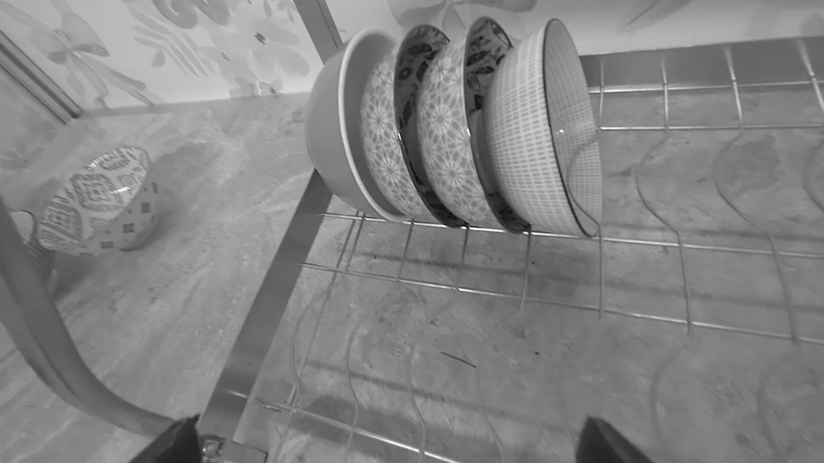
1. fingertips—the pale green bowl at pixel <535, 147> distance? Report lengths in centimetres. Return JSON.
{"estimate_cm": 13.6}
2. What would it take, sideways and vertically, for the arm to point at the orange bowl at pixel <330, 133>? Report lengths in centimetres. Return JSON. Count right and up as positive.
{"right_cm": -3.1, "up_cm": 2.3}
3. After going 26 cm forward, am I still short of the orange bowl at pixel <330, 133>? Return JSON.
{"estimate": false}
